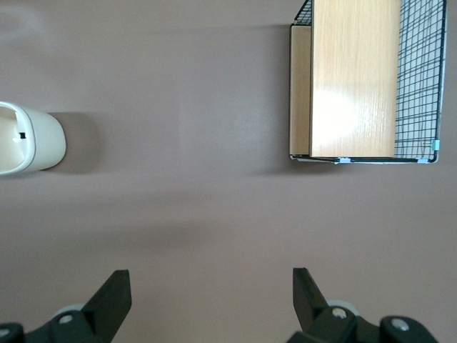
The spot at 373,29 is 155 mm above the work surface.
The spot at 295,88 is 20 mm above the work surface.
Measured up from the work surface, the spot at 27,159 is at 132 mm.
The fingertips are 494 mm off the work surface.
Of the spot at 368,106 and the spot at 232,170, the spot at 368,106 is higher.
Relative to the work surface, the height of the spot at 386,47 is 155 mm.
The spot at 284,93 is 0 mm above the work surface.
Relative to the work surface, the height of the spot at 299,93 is 21 mm.
